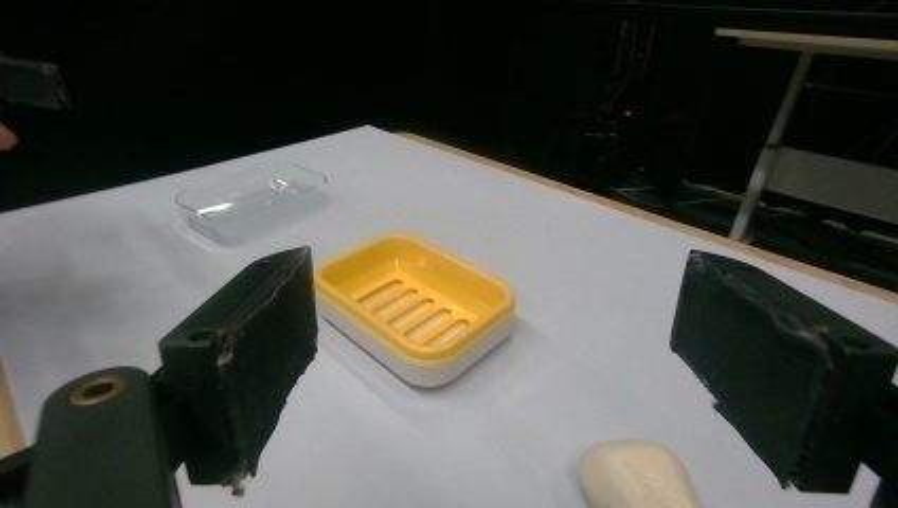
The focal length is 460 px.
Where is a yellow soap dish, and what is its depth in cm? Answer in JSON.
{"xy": [416, 303], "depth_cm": 34.2}
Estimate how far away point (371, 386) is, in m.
0.288
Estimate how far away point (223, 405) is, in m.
0.059
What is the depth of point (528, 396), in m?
0.283
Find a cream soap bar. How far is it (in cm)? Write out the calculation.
Location: (636, 477)
Opposite edges: (579, 474), (687, 474)
Span in pixels = 687 − 579 = 108 px
Physical span ≈ 4.8 cm
Distance from the camera = focal length × physical span / span in pixels = 460 × 4.8 / 108 = 20.4 cm
